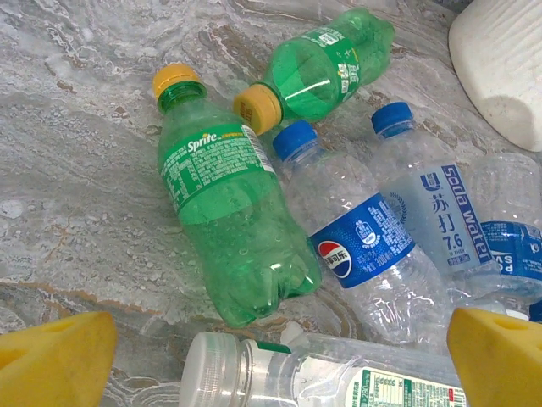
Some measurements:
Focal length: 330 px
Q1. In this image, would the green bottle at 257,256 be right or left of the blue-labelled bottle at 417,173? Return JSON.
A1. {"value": "left"}

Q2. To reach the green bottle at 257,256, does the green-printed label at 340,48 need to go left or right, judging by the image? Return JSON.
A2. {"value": "left"}

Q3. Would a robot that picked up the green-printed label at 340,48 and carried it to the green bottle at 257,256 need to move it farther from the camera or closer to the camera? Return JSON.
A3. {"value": "closer"}

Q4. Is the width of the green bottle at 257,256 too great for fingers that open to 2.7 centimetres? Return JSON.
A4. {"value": true}

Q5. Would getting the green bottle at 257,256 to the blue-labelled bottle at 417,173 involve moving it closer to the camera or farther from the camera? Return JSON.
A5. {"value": "farther"}

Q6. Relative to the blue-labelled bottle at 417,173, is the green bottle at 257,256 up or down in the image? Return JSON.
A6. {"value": "down"}

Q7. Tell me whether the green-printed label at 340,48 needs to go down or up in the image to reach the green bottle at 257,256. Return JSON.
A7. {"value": "down"}

